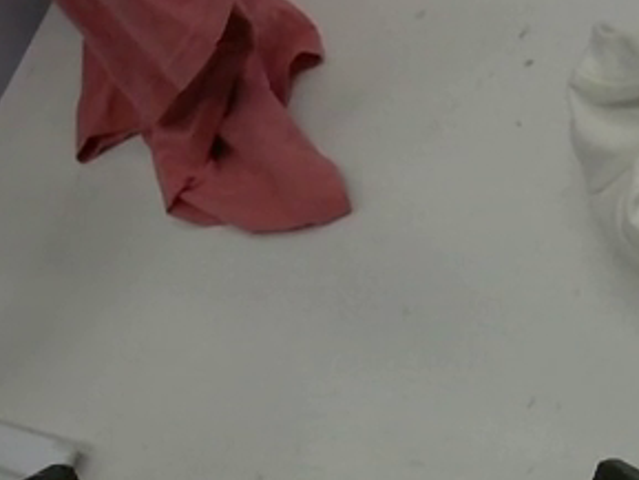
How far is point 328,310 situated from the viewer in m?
0.554

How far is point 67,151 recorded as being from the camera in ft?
2.627

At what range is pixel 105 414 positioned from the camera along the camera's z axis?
1.993ft

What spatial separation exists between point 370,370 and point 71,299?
0.947 feet

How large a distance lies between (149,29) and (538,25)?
25.6 cm

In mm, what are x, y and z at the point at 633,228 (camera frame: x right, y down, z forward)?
(140, -5, 386)

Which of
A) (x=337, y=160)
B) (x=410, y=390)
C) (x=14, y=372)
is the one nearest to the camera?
(x=410, y=390)

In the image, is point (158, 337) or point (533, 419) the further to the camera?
point (158, 337)

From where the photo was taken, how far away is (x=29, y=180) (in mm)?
809

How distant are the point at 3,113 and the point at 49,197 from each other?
167 millimetres

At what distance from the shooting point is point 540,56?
0.573 meters

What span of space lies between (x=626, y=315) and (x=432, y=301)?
115 mm

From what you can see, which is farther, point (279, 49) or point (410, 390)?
point (279, 49)

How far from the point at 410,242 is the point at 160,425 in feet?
0.677

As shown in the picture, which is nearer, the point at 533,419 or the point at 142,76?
the point at 533,419

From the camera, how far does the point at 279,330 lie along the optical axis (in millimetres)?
565

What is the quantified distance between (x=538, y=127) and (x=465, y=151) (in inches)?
1.89

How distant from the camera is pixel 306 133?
2.127 ft

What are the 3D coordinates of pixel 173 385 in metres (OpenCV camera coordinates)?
(-0.099, 0.100, 0.588)

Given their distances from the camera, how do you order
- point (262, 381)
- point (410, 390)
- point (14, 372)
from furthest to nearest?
1. point (14, 372)
2. point (262, 381)
3. point (410, 390)

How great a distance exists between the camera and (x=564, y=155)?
1.713 feet

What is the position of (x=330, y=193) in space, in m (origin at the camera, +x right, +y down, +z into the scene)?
(0.008, -0.029, 0.584)

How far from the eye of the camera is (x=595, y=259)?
0.477 meters
